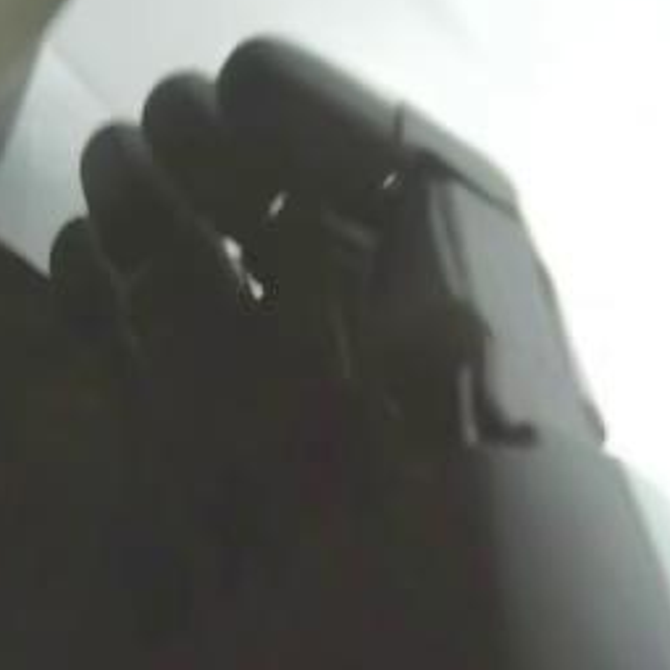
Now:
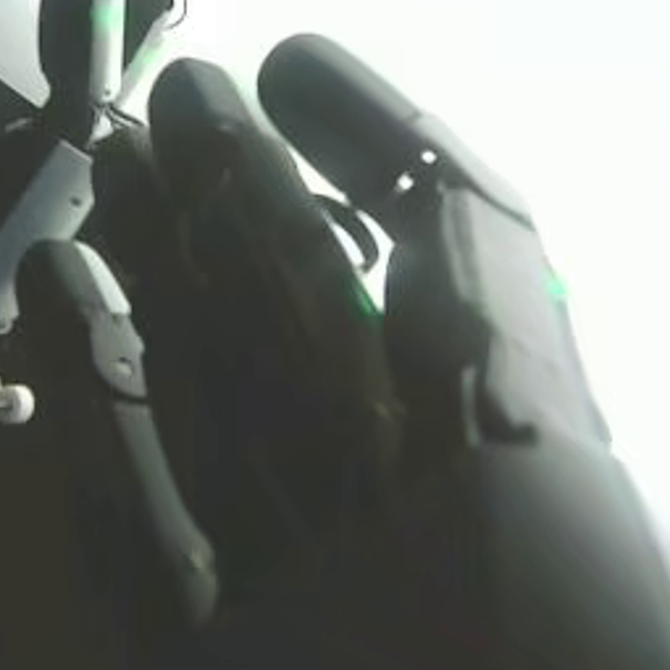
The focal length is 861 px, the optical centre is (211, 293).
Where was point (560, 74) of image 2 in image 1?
out of view
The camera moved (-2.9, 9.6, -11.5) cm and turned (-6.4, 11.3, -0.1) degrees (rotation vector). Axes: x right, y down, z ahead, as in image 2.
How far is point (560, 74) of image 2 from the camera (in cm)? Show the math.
Same point in image 1: out of view, so can't triangulate
Depth ≈ 46.1 cm
